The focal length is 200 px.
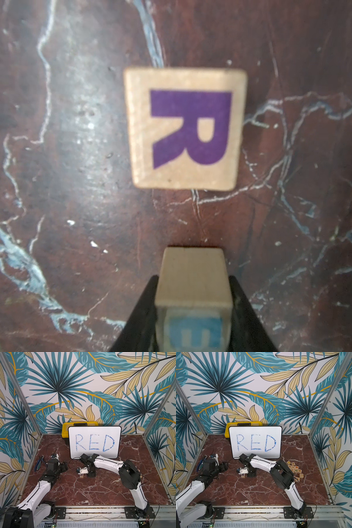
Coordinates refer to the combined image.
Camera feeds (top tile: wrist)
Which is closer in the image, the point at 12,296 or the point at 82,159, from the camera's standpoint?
the point at 82,159

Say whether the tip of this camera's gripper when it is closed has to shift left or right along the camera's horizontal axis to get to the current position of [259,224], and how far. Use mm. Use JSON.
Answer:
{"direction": "right", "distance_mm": 33}

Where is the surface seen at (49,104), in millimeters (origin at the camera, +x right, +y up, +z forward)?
(-48, 26, 80)

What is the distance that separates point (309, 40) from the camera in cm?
6.5

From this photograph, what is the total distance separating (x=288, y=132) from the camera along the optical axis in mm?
77

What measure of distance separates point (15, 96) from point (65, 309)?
4.39 inches

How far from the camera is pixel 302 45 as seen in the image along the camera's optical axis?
2.59 inches

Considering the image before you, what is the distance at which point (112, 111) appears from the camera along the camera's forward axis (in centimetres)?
8.0

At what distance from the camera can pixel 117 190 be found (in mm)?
93

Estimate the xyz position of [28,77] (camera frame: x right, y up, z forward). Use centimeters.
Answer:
(-5.4, 3.4, 7.7)

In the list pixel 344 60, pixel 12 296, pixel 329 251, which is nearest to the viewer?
pixel 344 60

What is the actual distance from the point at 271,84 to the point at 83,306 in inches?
5.80

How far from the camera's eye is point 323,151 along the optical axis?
0.259 feet

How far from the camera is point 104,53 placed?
72 millimetres

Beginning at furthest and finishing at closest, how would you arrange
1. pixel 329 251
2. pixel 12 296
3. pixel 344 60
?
1. pixel 12 296
2. pixel 329 251
3. pixel 344 60

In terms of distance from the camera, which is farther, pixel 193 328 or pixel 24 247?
pixel 24 247

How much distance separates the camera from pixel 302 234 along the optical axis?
3.74 inches

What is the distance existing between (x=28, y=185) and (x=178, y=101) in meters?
0.084

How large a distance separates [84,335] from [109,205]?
94mm

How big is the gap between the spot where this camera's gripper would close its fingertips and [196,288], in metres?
0.018

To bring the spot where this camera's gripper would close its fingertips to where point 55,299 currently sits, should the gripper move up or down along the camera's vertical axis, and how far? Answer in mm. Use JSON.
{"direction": "down", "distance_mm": 18}

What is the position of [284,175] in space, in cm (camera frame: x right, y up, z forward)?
(4.8, 0.0, 8.4)

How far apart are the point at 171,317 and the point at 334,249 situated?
8.9 cm

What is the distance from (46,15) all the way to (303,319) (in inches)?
7.39

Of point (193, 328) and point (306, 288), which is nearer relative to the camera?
point (193, 328)

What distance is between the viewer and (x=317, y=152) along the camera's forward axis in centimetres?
7.9

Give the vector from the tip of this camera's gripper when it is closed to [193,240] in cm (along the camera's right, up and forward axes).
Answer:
(0.1, 1.9, 0.5)
